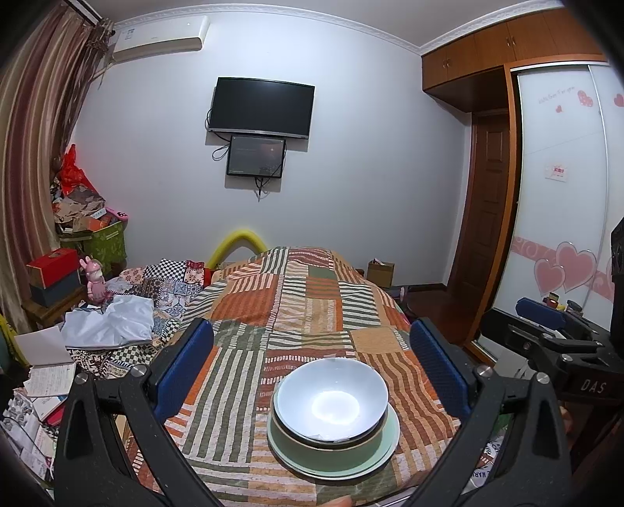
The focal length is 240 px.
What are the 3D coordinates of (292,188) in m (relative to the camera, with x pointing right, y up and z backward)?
(-0.150, 0.466, -1.720)

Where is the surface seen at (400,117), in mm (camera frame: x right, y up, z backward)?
(766, 1172, -1748)

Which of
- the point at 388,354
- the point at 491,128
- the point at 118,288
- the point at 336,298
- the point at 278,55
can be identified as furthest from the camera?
the point at 491,128

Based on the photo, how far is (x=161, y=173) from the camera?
143.5cm

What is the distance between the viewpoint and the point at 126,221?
4.733 ft

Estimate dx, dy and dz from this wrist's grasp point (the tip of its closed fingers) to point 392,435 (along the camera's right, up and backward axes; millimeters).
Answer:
(111, -221, -117)

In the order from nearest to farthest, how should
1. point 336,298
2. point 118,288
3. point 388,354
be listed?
point 388,354 → point 336,298 → point 118,288

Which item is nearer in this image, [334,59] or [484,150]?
[334,59]

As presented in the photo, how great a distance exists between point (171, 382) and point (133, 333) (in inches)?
29.03

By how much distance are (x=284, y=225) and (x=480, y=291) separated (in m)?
1.887

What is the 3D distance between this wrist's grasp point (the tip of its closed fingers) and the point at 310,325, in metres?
0.529

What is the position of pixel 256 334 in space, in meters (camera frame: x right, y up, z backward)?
(-0.140, -0.205, -0.561)

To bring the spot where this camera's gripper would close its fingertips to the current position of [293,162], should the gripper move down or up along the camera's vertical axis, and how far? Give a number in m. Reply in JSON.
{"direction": "up", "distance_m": 0.686}

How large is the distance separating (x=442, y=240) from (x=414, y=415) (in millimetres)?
2301

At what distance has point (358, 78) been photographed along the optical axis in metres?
1.568

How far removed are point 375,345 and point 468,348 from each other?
4.165ft

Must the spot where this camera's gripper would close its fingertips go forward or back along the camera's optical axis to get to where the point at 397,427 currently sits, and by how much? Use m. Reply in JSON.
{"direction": "forward", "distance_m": 0.132}

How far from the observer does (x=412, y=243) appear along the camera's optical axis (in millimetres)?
2136

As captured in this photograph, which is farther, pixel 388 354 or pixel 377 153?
pixel 377 153

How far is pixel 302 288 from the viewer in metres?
0.787

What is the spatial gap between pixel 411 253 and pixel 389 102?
1411 mm

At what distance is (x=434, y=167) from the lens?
1970 mm

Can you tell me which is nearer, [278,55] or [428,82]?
[278,55]

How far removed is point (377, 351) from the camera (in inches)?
19.97

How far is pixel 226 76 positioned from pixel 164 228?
1.241m

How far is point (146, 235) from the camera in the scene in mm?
1520

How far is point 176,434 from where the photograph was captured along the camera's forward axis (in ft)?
0.753
